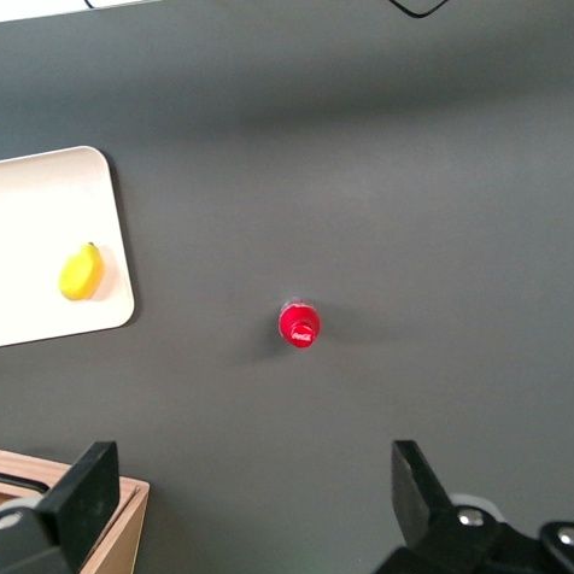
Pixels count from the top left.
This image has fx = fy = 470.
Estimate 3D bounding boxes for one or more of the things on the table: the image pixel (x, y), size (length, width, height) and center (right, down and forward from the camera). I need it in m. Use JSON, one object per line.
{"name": "red bottle", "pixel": [299, 323], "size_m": [0.049, 0.047, 0.155], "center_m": [0.016, 0.042, 0.615]}

